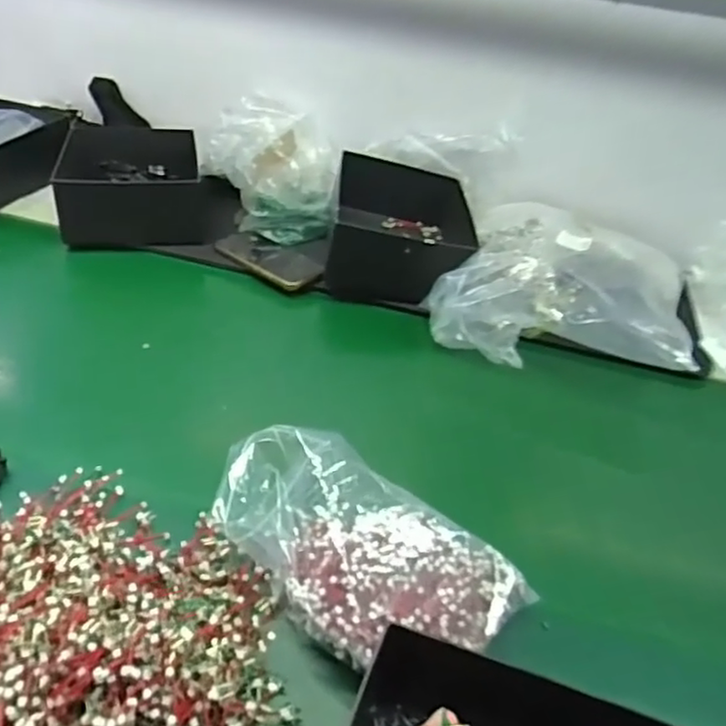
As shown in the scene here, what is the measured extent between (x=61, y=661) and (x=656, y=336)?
60.0 cm

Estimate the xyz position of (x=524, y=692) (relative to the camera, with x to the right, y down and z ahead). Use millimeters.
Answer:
(92, 187, 378)

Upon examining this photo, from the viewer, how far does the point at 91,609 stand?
1.427 feet

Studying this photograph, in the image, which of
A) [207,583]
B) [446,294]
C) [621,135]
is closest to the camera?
[207,583]

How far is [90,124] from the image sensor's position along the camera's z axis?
1.073 m

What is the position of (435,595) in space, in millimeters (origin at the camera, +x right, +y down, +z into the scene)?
(50, 160, 459)

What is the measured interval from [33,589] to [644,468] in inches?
27.95

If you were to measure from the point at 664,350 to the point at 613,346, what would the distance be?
2.65 inches

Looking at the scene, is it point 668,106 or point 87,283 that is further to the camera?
point 668,106

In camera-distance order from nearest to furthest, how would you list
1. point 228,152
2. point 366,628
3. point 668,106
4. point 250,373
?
point 366,628
point 250,373
point 228,152
point 668,106

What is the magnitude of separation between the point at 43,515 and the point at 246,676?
0.207 meters

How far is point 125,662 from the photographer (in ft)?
1.332

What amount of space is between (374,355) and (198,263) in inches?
11.18

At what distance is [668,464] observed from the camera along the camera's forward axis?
0.822 meters

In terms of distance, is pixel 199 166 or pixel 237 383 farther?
pixel 199 166

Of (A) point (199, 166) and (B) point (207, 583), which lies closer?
(B) point (207, 583)

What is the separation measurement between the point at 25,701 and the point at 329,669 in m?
0.188

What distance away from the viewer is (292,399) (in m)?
0.857

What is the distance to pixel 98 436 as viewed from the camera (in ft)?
3.154

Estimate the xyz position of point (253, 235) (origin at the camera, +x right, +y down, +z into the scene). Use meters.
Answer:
(-0.156, -0.182, 0.953)

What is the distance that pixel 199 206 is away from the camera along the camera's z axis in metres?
0.970

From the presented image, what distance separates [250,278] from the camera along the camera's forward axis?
863 mm

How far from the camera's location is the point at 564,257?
871 mm
